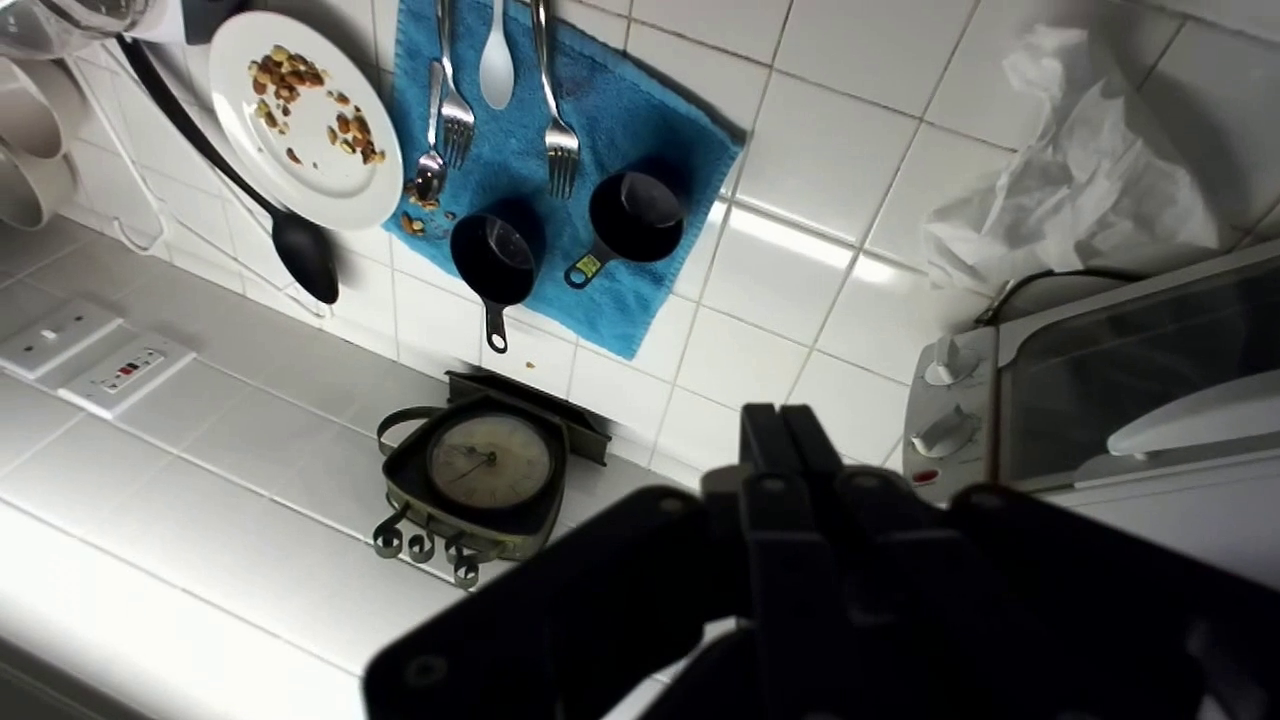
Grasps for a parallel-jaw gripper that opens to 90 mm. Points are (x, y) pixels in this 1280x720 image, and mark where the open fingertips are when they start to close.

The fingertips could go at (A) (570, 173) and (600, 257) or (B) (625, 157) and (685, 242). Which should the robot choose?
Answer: B

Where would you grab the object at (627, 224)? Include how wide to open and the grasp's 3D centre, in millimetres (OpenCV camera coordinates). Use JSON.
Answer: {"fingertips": [[601, 170], [691, 230]], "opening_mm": 90, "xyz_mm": [2, -138, 615]}

